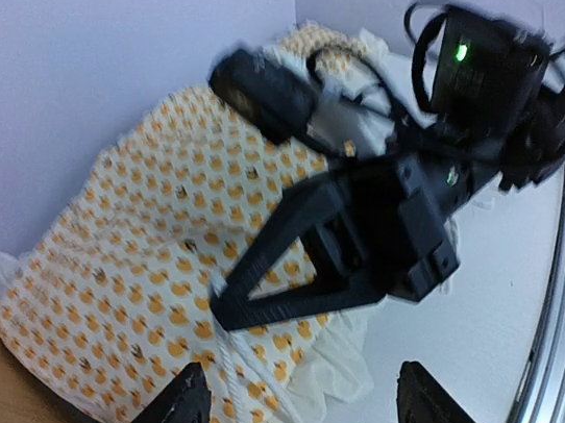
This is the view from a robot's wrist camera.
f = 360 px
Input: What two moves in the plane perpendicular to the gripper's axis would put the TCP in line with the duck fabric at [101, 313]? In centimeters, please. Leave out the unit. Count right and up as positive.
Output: -17.2, -10.8
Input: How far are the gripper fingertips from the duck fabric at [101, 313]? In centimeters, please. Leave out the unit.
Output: 23.9
